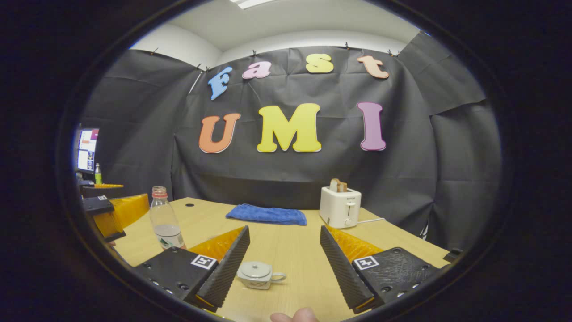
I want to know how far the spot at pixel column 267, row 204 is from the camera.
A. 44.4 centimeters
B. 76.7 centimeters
B
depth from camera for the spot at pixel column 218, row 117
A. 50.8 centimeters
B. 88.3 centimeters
B
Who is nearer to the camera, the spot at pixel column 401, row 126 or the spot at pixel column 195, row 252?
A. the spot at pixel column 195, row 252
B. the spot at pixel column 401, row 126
A
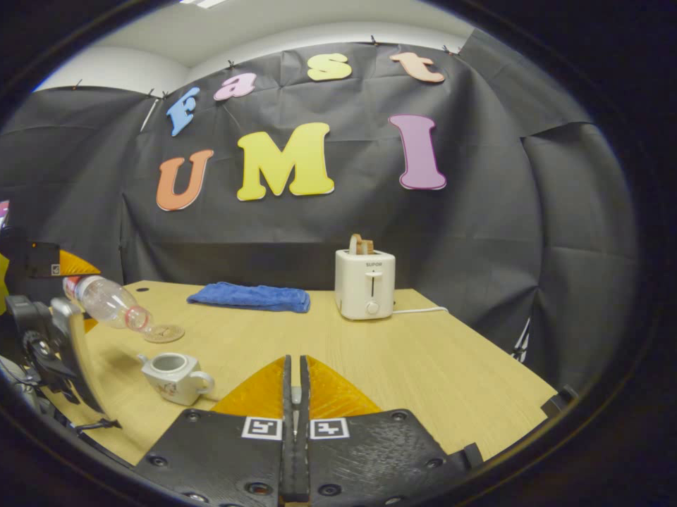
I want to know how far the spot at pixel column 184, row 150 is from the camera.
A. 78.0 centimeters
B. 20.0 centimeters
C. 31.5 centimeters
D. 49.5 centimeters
A
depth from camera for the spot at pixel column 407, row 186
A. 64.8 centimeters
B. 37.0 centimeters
A
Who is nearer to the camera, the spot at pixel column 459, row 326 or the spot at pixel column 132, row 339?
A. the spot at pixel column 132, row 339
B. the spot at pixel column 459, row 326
A
